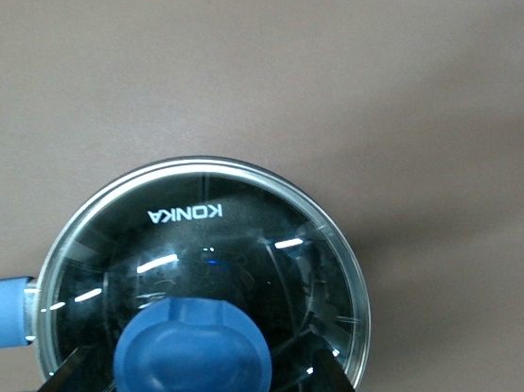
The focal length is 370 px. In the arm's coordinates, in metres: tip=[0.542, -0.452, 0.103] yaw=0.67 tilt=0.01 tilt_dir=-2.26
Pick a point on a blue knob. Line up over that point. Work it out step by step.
Blue knob: pixel (194, 361)
Going straight down, the gripper lands at: (205, 355)
Gap right in the picture ≈ -0.001 m
Gap up in the picture ≈ 0.011 m
Picture right, in the arm's axes = (cos(yaw), sin(yaw)) = (cos(0.67), sin(0.67)) = (0.784, 0.621)
Picture up, in the arm's axes = (-sin(yaw), cos(yaw)) = (-0.621, 0.784)
Move = gap right * picture right + gap up * picture up = -0.001 * (0.784, 0.621) + 0.011 * (-0.621, 0.784) = (-0.008, 0.008) m
Target = tip + move = (0.542, -0.452) + (-0.008, 0.008) = (0.534, -0.444) m
Distance to move = sqrt((-0.008)^2 + 0.008^2) = 0.011 m
Already lined up (within 0.02 m)? 0.011 < 0.02, so yes
